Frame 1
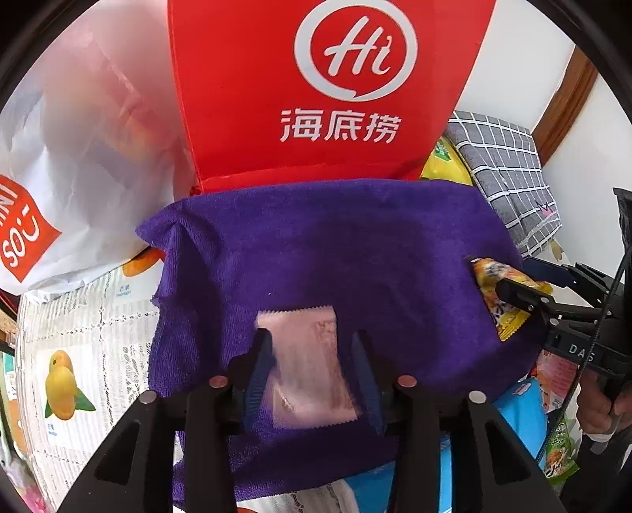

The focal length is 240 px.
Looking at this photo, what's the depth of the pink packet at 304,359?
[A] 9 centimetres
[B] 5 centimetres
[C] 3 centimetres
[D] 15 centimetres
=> [D]
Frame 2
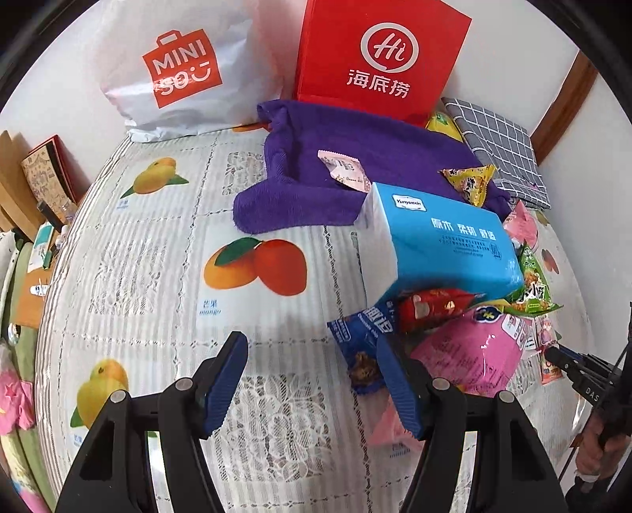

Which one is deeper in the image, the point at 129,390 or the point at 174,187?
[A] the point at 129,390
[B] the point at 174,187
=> [B]
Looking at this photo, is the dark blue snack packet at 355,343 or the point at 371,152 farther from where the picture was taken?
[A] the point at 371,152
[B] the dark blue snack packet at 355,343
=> [A]
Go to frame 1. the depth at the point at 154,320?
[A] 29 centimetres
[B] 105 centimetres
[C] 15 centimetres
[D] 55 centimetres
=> [C]
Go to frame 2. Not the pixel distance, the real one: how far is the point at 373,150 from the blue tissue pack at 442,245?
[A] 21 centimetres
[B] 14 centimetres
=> [A]
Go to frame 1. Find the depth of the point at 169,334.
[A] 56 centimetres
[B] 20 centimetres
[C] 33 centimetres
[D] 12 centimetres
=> [D]
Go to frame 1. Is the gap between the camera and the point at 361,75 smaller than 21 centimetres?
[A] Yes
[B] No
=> [A]
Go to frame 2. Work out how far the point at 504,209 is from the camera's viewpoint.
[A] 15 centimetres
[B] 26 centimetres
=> [B]
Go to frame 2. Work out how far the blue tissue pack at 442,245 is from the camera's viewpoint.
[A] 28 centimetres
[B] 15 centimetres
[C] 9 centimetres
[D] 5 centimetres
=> [B]
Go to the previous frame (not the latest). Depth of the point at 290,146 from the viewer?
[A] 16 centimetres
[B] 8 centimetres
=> [A]
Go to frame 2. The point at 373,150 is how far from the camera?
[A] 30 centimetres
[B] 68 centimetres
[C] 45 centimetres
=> [A]
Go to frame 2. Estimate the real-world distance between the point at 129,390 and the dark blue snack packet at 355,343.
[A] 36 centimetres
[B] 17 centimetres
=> [B]
